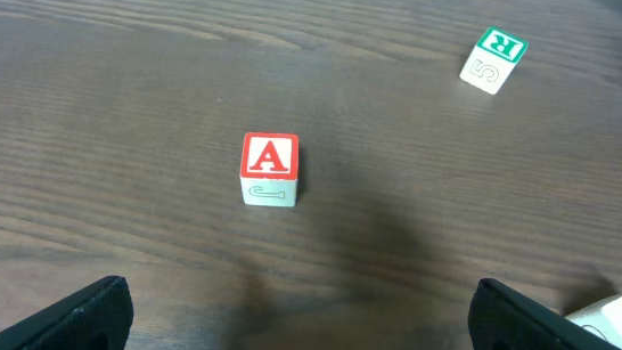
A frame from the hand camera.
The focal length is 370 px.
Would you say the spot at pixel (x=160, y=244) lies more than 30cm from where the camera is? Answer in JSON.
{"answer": false}
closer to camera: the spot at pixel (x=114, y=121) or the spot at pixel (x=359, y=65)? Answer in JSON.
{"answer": "spot at pixel (x=114, y=121)"}
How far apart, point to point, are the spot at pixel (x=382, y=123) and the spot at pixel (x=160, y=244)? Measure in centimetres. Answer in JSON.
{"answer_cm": 16.0}
